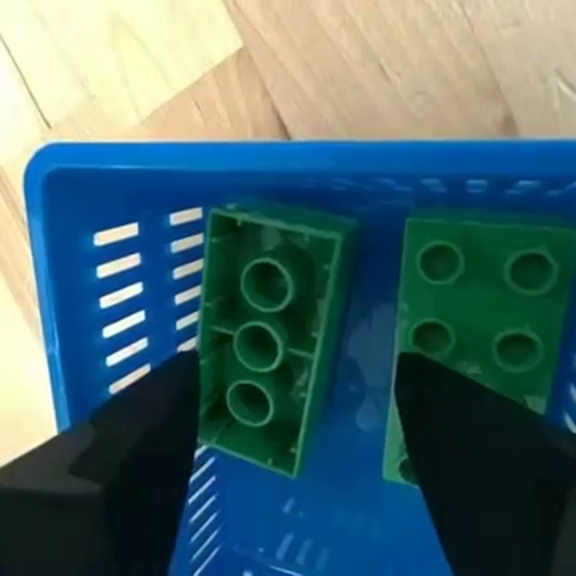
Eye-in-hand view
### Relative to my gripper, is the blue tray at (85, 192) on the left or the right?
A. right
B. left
B

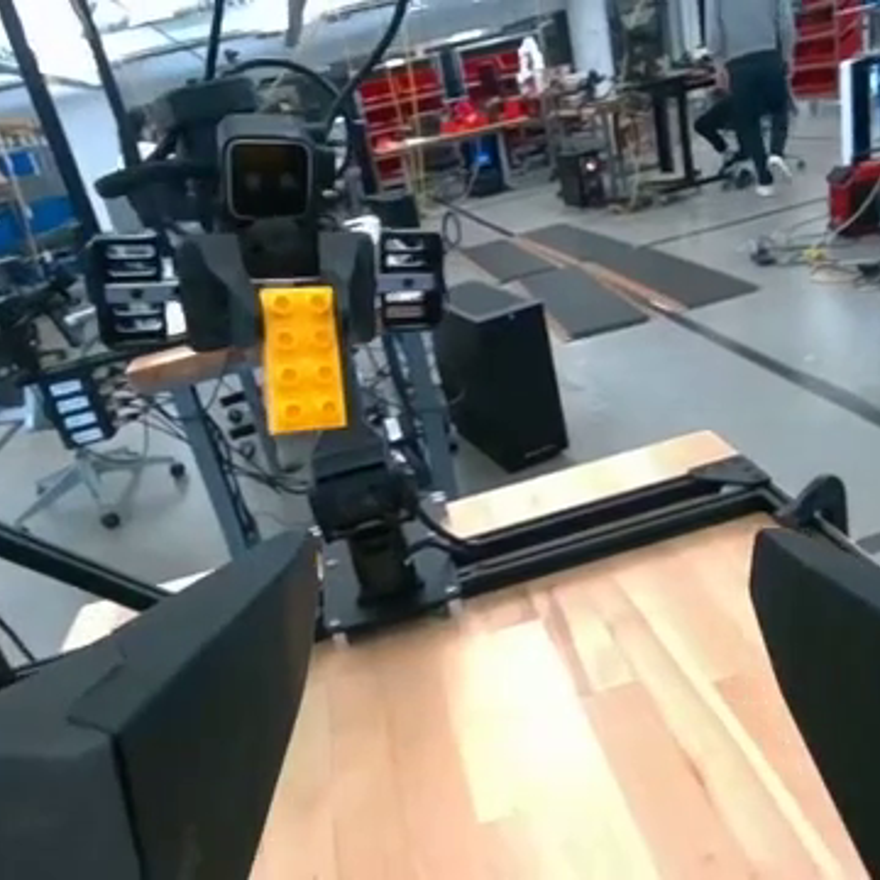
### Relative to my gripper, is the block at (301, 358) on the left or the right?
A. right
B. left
B

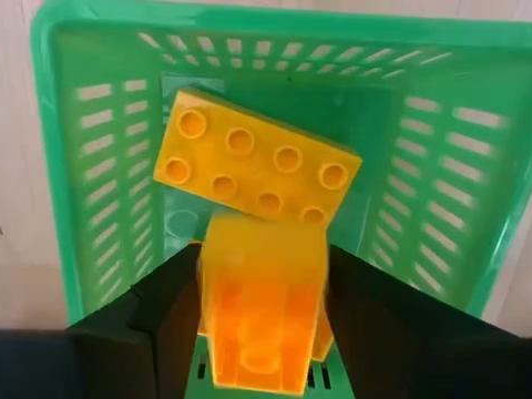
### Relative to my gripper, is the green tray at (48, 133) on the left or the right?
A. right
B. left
B

